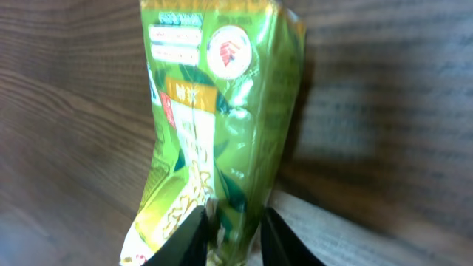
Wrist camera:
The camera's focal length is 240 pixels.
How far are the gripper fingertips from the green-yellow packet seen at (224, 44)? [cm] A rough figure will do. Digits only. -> 7
